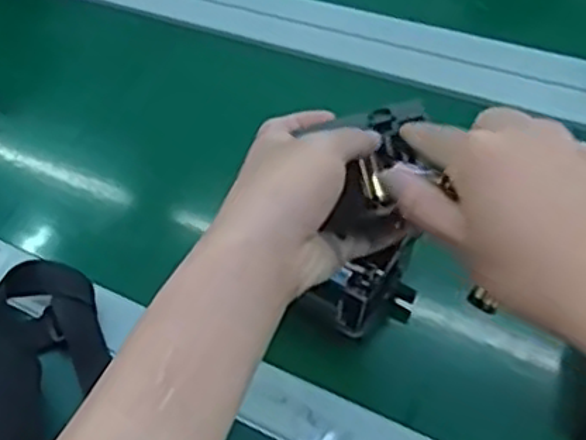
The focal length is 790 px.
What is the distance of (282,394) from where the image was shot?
1.633 feet

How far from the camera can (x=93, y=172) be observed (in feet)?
4.428

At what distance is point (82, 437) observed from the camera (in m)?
0.370

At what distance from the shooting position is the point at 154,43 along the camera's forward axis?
1.222 metres

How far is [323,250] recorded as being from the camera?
0.444m

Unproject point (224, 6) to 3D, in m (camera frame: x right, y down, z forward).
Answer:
(-0.066, -0.201, 0.740)

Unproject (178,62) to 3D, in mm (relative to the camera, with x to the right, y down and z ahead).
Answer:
(-184, -250, 1244)

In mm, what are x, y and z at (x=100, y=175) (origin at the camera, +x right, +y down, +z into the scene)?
(-337, -75, 1353)

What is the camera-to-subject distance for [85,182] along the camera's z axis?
1291mm

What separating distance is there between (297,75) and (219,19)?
51.8 centimetres

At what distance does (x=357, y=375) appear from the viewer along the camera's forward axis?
0.523m

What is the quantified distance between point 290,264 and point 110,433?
125 mm

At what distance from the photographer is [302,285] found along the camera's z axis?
17.09 inches

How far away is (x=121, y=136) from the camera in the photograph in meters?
1.320
